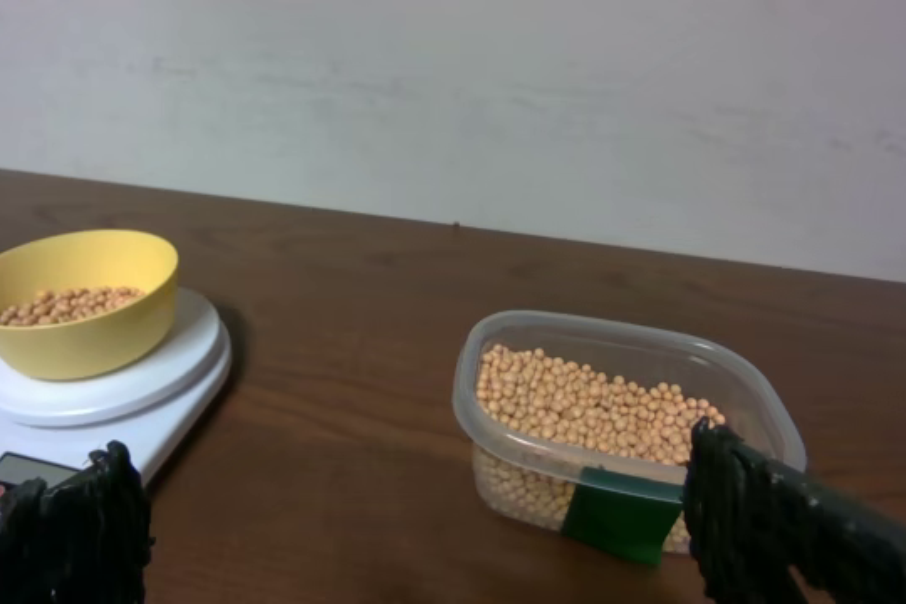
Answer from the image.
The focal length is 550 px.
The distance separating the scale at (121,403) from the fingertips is 25.7 centimeters.
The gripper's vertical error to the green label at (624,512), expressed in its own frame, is 12.0 centimeters down.
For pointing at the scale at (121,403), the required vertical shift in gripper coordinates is down.
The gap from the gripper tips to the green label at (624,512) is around 19.4 centimeters.
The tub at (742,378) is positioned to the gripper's right.
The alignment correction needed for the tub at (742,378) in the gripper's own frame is 18.2 centimeters right and 8.8 centimeters down.
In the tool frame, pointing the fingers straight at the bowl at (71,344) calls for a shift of 17.2 centimeters left and 6.7 centimeters down.
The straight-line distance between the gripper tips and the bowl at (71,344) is 25.3 centimeters.
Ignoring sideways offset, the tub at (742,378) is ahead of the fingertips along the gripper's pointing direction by 17.6 centimeters.
